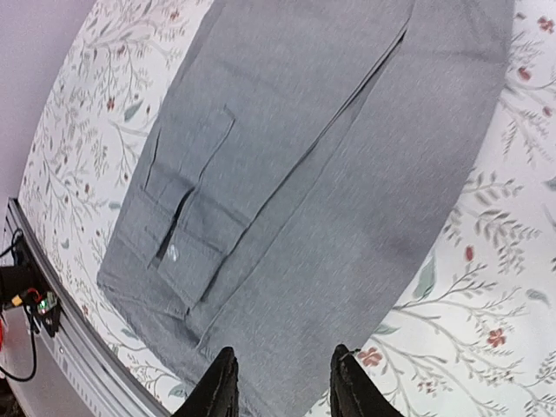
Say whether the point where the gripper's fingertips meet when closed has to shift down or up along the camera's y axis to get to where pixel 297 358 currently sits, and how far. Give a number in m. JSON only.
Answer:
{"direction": "down", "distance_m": 0.057}

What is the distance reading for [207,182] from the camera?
0.229m

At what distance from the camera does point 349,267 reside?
0.608 ft

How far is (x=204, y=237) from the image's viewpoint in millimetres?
224

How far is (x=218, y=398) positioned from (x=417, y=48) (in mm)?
224

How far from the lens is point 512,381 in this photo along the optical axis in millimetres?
134

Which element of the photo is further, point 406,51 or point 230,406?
point 406,51

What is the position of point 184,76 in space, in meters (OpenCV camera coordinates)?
(-0.088, -0.120, 0.246)

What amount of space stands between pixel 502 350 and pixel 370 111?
0.185 m

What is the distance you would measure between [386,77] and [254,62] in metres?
0.104

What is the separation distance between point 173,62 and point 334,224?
224 mm

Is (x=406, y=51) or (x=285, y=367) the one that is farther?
(x=285, y=367)

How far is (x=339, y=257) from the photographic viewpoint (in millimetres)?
188

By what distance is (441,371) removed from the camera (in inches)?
6.14

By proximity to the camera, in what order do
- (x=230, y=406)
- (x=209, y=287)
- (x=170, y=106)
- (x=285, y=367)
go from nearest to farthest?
(x=230, y=406) < (x=285, y=367) < (x=209, y=287) < (x=170, y=106)

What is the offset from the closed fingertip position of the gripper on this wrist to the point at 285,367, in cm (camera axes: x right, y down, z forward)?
(0.3, 6.6, 10.3)

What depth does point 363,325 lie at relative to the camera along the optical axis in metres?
0.179

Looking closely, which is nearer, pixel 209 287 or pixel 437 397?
pixel 437 397

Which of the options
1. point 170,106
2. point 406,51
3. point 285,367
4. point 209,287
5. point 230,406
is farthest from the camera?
point 170,106

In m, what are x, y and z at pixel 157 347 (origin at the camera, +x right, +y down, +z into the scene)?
(-0.108, 0.124, 0.226)

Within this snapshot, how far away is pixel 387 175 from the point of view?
0.588ft

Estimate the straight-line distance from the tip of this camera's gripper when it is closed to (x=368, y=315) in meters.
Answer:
0.104

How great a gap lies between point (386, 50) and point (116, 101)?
28.6 centimetres

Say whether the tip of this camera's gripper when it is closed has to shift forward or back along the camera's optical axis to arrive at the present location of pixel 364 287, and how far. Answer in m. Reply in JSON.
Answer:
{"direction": "forward", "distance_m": 0.087}

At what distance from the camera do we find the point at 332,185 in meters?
0.193

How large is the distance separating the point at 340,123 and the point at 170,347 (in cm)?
22.4

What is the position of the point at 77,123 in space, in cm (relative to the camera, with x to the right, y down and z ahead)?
(-27.2, -11.2, 32.5)
